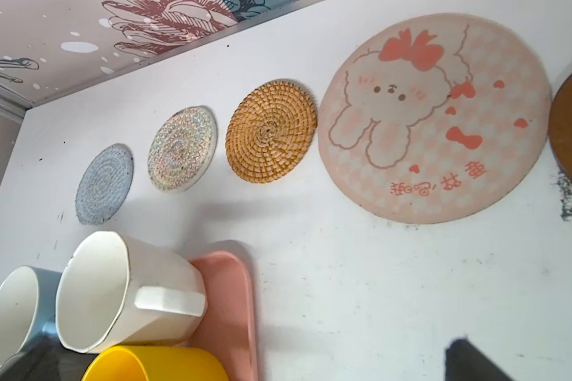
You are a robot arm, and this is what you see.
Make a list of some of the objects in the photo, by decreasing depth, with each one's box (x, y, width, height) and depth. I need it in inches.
1. blue-gray woven coaster: [75, 144, 59, 81], 20.8 in
2. multicolored woven coaster: [147, 106, 71, 87], 18.4 in
3. wooden coaster: [225, 80, 92, 103], 15.9 in
4. white mug: [56, 231, 150, 122], 12.9 in
5. pink bunny placemat: [318, 14, 233, 210], 12.4 in

